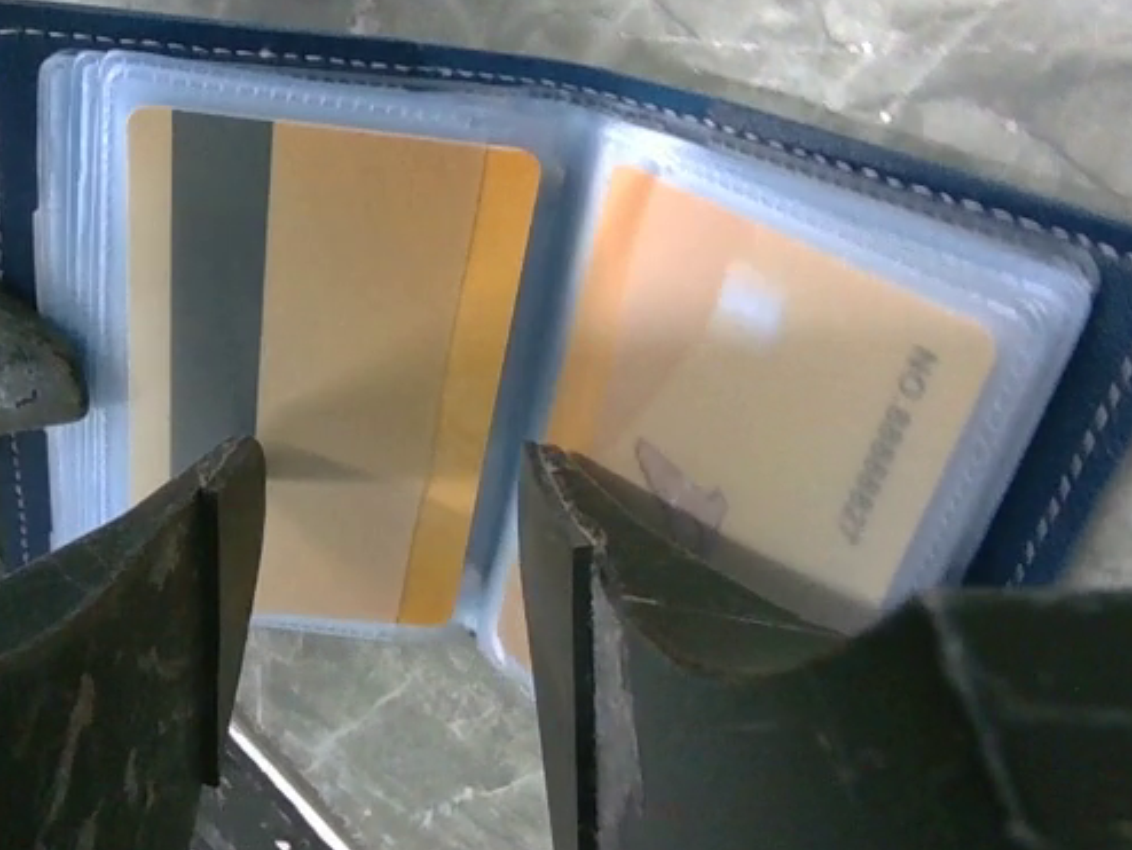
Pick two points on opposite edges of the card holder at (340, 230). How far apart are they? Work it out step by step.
Actual span ~ 9.9 cm
Opposite edges: (495, 657), (601, 73)
Apparent span = sqrt((601 - 495)**2 + (657 - 73)**2) = 594 px
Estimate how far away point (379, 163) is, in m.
0.130
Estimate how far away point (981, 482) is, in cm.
10.9
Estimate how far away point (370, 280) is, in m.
0.138
